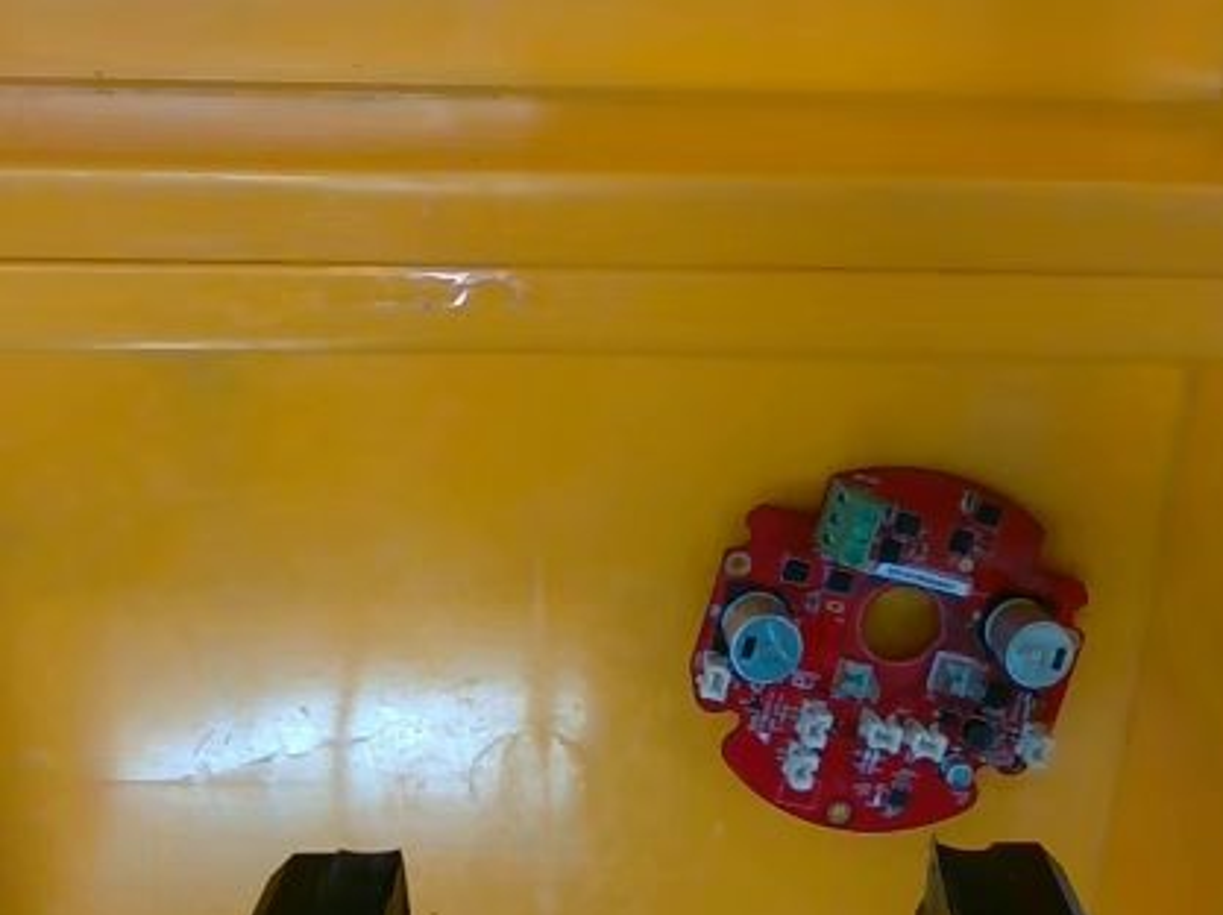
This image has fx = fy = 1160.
The width of the red circuit board is 3.5 inches.
